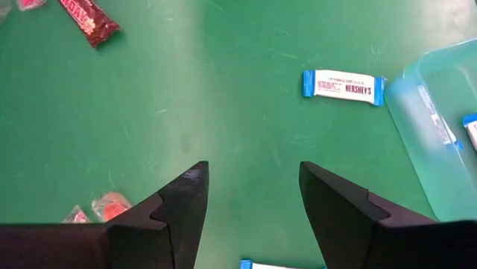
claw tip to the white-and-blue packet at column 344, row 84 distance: 0.218 m
